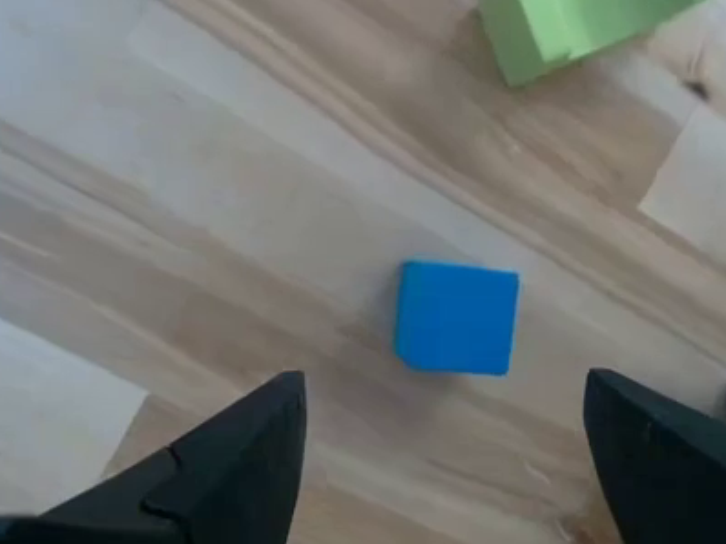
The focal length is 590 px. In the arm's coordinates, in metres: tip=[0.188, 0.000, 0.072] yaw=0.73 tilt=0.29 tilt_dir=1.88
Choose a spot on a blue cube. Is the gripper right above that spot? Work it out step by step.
Blue cube: at (458, 320)
Going straight down, the gripper lands at: (404, 339)
Offset right in the image: about 0.015 m
Offset up in the image: about 0.007 m
Image right, in the arm's axes = (cos(yaw), sin(yaw)) = (cos(0.73), sin(0.73)) = (0.745, 0.667)
Image up, in the arm's axes = (-sin(yaw), cos(yaw)) = (-0.667, 0.745)
Move = offset right * image right + offset up * image up = 0.015 * (0.745, 0.667) + 0.007 * (-0.667, 0.745) = (0.007, 0.015) m
Target = tip + move = (0.188, 0.000) + (0.007, 0.015) = (0.195, 0.015) m
Length of the move = sqrt(0.007^2 + 0.015^2) = 0.017 m
Lined up (within 0.02 m)? 0.017 < 0.02, so yes
